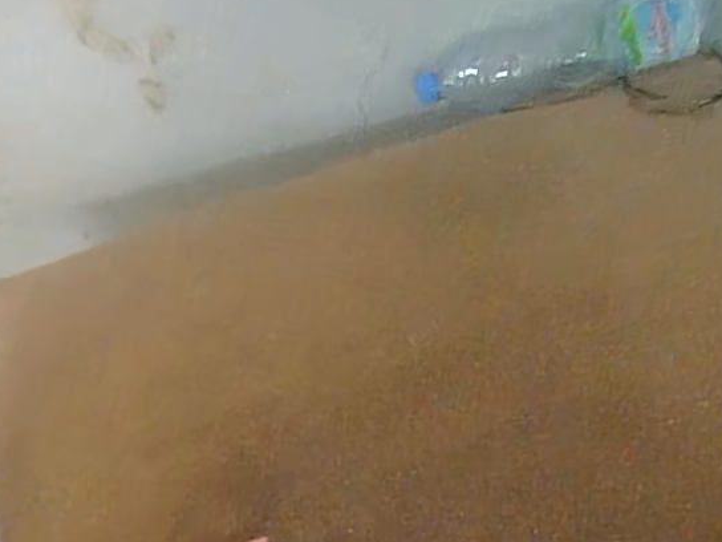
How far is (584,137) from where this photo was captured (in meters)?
0.819

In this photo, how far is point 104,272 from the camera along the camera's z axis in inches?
36.53

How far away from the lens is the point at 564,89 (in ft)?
2.694

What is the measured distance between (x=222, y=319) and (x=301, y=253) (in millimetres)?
137

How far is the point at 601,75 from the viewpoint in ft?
2.658

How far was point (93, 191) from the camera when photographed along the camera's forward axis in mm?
876

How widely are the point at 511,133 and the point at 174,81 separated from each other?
34.8 cm

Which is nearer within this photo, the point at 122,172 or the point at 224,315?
the point at 122,172

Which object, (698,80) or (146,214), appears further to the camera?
(146,214)

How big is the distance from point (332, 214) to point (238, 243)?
0.117 metres

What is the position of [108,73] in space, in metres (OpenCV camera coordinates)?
(-0.250, -0.195, 0.793)

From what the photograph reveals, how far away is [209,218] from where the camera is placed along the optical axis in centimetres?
89.9

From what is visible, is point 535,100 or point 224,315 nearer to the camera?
point 535,100

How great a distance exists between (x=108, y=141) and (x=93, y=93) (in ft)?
0.188

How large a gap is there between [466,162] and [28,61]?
0.445 m

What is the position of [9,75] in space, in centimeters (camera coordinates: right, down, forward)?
(-34.3, -19.1, 78.6)

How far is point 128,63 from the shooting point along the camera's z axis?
2.578 ft

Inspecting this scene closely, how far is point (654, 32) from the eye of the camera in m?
0.794

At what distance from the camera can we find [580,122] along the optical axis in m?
0.817

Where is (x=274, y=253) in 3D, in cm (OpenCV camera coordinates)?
(-10.0, -2.1, 92.0)

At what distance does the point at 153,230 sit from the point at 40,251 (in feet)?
0.429
